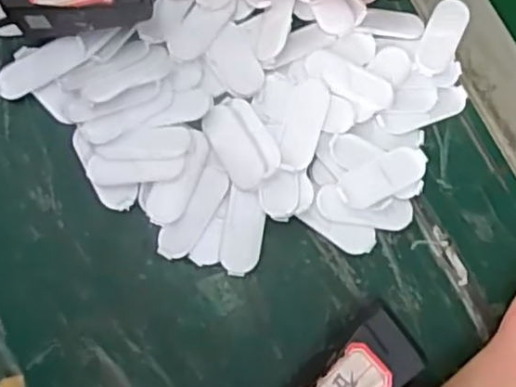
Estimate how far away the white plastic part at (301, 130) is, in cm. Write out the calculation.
Edge pixels: (316, 79), (287, 170)
Physical size ~ 4.9 cm
Size in the image = sqrt((316 - 287)**2 + (170 - 79)**2) = 96 px
Focal length ~ 650 px
Distance from the camera = focal length * physical size / size in the image = 650 * 4.9 / 96 = 33.2 cm
